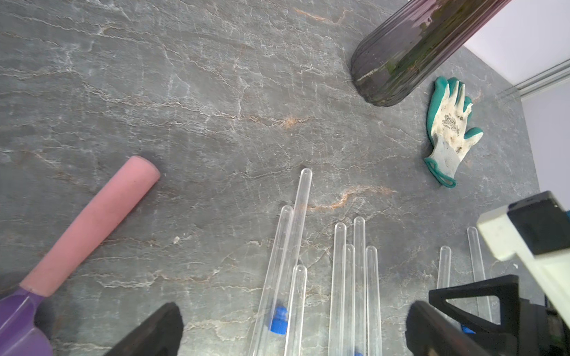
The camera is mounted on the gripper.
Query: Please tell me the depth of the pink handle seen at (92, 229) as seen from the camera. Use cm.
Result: Estimated at 16.2cm.
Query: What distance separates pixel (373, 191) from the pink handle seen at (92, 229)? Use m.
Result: Around 0.297m.
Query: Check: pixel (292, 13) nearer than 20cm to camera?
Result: no
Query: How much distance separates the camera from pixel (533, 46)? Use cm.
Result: Around 56.7cm.
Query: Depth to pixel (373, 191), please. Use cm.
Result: Its depth is about 31.3cm.
